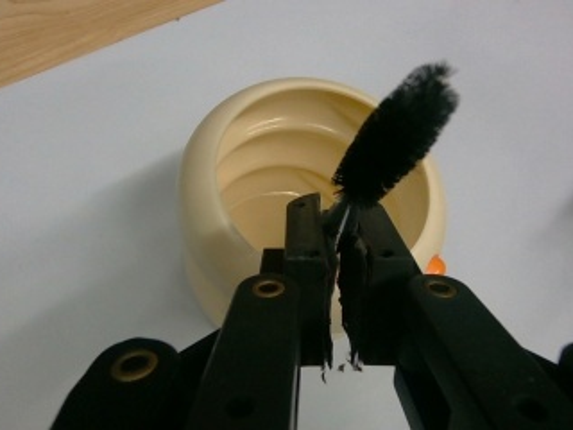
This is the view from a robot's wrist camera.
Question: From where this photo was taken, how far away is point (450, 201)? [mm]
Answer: 263 mm

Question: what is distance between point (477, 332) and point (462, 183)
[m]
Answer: 0.233 m

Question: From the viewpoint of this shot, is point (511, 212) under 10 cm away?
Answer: No

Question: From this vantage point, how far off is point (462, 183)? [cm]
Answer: 27.1 cm

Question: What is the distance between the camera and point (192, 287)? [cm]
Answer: 19.9 cm

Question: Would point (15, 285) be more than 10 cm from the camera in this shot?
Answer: Yes

